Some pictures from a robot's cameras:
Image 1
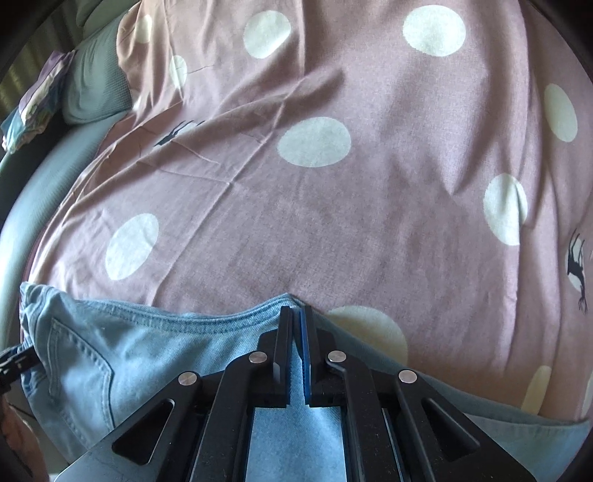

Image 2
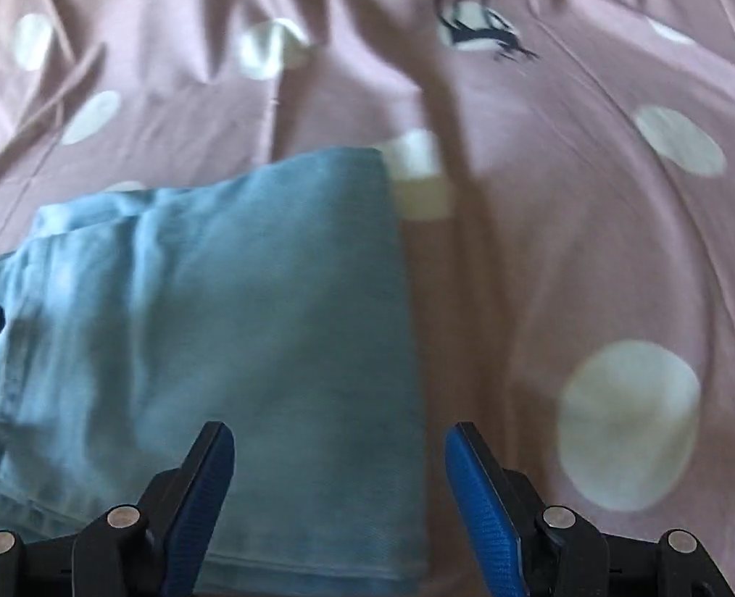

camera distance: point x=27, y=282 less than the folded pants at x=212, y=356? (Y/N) N
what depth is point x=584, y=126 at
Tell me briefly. Approximately 23.3 cm.
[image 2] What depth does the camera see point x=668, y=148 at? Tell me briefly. Looks like 21.5 cm.
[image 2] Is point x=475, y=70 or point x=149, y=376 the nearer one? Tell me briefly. Closer: point x=149, y=376
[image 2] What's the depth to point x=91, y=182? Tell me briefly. Roughly 28.1 cm.
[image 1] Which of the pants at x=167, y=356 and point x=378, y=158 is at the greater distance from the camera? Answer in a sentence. Point x=378, y=158 is more distant.
